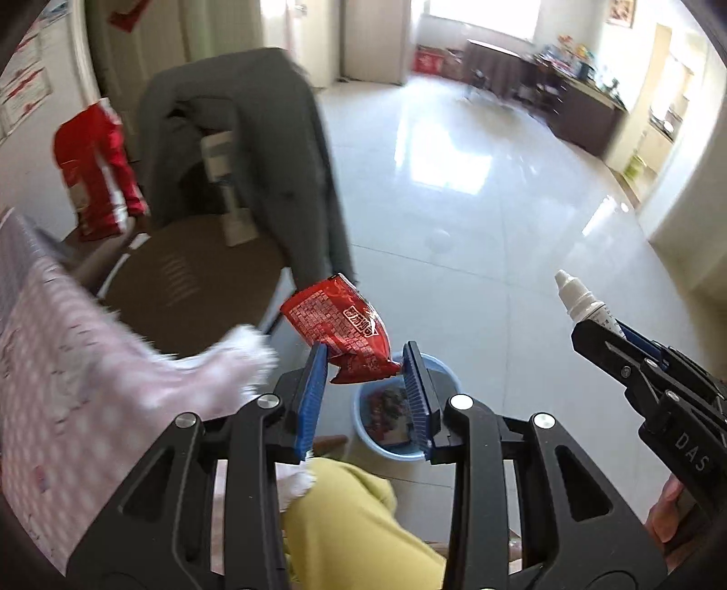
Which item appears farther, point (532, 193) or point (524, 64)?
point (524, 64)

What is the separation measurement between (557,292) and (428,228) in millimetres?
671

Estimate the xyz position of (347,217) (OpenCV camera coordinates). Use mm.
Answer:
(-79, -281, 1233)

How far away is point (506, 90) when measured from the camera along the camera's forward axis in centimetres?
231.3

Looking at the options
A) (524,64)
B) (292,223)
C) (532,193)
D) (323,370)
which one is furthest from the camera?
(524,64)

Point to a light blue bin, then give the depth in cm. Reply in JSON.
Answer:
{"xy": [385, 413], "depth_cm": 70.0}

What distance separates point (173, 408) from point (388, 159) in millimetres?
1654

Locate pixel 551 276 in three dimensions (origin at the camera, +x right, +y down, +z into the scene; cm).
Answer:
(86.2, -1.7, 109.3)

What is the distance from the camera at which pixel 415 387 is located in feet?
0.299

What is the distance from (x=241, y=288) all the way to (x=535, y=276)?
3.801ft

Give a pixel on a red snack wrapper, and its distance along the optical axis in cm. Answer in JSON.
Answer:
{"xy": [339, 322], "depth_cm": 13.7}

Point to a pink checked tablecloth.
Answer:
[68, 386]

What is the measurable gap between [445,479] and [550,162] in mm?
2312

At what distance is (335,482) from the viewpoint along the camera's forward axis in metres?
0.274

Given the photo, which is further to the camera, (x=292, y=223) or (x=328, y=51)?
(x=328, y=51)

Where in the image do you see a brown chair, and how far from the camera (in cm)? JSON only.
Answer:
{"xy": [191, 291], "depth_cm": 48.5}

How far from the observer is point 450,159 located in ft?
5.258

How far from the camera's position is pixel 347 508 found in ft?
0.801

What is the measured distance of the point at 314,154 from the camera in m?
0.399

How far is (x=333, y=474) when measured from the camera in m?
0.285

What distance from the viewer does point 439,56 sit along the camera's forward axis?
2.798 m

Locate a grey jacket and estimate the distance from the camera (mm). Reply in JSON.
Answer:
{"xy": [273, 150], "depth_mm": 404}
